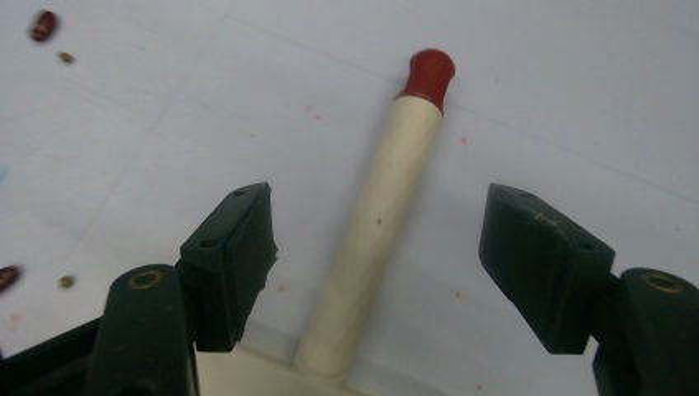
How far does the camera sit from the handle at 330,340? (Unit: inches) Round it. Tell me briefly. In camera coordinates, the handle at 330,340 has a depth of 5 in.
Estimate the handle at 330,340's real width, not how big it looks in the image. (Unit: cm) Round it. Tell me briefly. To fit around the handle at 330,340, the fingers should spread 2 cm.
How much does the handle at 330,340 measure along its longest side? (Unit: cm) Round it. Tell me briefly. The longest measurement of the handle at 330,340 is around 16 cm.
